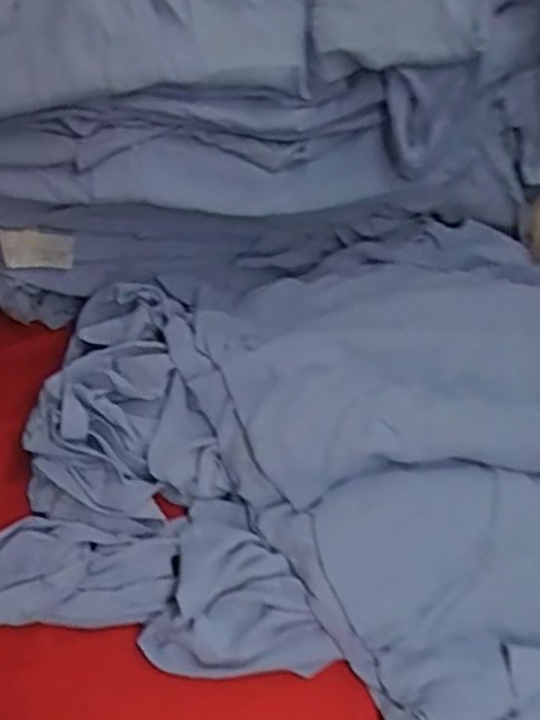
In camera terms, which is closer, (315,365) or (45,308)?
(315,365)

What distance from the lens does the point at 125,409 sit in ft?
2.082

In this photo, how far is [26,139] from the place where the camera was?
0.613 meters

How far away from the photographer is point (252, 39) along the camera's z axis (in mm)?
615

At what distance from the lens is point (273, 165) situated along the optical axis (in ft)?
2.188

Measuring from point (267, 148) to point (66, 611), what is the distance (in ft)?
1.387

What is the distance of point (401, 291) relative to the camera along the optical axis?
677 millimetres

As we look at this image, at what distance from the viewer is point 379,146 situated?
671 millimetres

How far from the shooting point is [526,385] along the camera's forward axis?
0.587 metres

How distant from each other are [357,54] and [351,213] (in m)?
0.140

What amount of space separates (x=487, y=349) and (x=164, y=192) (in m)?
0.293

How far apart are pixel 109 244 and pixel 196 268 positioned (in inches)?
3.83

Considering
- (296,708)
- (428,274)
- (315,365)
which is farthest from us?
(428,274)

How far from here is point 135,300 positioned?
0.688 m

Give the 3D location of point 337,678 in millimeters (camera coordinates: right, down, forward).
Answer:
(47, 236, 553)

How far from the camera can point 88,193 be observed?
2.066 feet

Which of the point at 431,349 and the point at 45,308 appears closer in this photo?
the point at 431,349

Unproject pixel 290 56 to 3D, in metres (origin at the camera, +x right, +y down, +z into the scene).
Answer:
(0.012, -0.245, 0.627)

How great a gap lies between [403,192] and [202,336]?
215 mm

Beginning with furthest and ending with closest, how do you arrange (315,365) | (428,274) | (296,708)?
(428,274) > (315,365) > (296,708)

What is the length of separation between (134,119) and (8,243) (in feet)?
0.544

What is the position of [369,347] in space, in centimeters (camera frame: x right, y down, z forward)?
(7.7, -0.9, 62.7)
